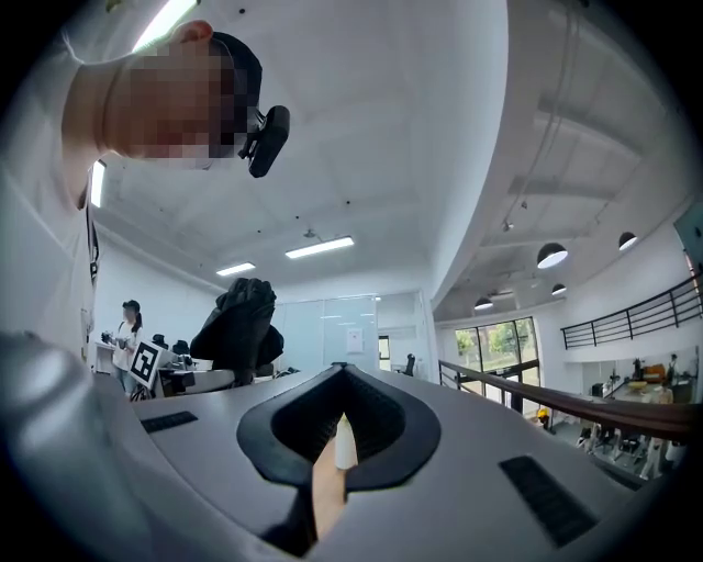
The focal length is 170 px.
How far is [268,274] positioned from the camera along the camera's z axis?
13.846 feet

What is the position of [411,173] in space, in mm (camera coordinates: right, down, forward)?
(913, -1606, 2178)

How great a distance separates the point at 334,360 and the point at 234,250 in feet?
12.507

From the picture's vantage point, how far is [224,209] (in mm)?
2678

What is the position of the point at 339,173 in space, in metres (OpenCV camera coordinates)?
(-0.163, -1.592, 2.237)

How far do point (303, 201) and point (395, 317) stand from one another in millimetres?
4563

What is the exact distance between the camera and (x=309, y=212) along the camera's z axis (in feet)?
9.630

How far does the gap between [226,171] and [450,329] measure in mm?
7167

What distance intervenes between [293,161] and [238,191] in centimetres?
119.1

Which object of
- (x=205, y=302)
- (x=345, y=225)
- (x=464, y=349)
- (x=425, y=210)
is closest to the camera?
(x=425, y=210)

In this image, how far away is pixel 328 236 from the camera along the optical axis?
11.651 feet

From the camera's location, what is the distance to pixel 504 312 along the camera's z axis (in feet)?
14.762

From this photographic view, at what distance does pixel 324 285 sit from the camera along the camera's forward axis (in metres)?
3.676

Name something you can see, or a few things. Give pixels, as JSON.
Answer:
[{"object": "umbrella", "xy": [237, 324]}]

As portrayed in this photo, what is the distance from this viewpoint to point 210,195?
234.1cm

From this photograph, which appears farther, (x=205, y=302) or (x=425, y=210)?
(x=205, y=302)

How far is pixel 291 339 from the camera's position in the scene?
11.042 ft

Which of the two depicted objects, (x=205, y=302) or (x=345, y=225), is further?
(x=205, y=302)
